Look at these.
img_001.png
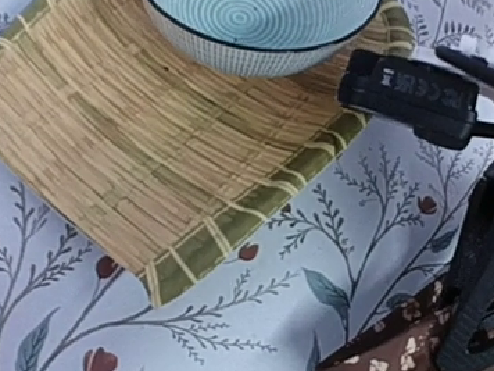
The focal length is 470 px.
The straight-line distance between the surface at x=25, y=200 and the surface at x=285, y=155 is 11.7 centimetres.
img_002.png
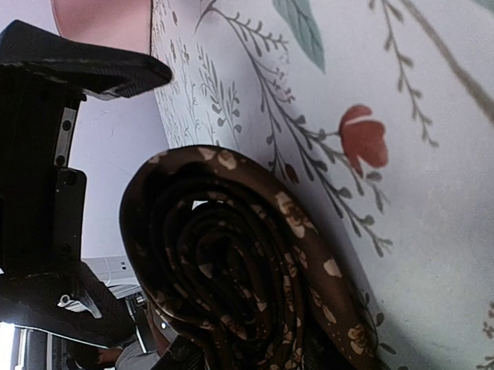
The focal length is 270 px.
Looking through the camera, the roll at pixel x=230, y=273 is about 7.7 centimetres away.
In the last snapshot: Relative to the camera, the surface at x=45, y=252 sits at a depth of 11.7 centimetres.
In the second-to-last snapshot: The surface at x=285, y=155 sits 19.8 centimetres from the camera.
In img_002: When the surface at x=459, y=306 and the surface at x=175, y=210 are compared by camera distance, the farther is the surface at x=175, y=210.
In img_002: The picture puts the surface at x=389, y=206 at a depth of 4.0 centimetres.
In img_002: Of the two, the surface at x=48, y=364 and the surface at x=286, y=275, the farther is the surface at x=48, y=364.
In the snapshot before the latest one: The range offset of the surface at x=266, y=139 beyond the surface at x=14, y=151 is 3.0 centimetres.
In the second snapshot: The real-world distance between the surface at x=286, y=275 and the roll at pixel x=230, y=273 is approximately 1.8 centimetres.
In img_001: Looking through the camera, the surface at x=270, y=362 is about 18.8 centimetres away.
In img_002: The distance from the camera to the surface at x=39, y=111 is 10.5 centimetres.
